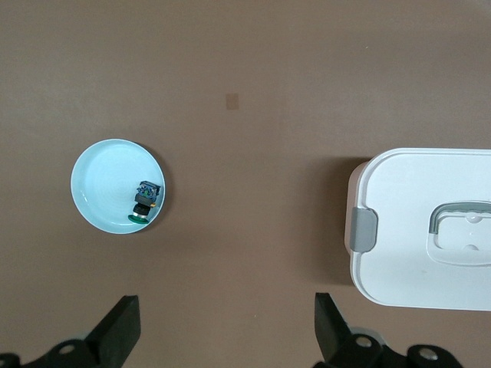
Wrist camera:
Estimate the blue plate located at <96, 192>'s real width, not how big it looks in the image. 18.2 cm
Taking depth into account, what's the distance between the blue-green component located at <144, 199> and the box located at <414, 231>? 45.7 cm
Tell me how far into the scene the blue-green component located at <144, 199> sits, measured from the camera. 55.9 cm
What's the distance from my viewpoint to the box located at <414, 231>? 42.8 cm
